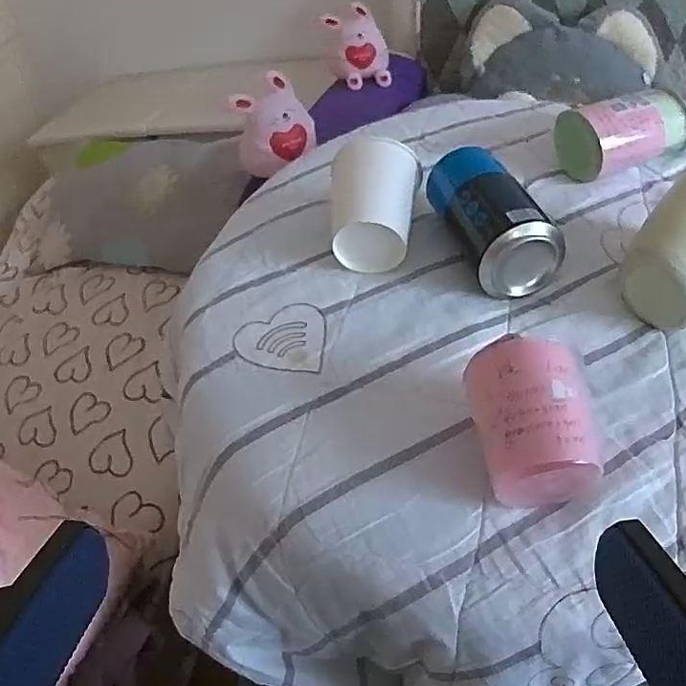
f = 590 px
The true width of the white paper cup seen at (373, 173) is 57 millimeters.
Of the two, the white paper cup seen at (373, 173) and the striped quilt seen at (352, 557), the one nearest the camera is the striped quilt.
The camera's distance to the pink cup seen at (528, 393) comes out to 264 millimeters.
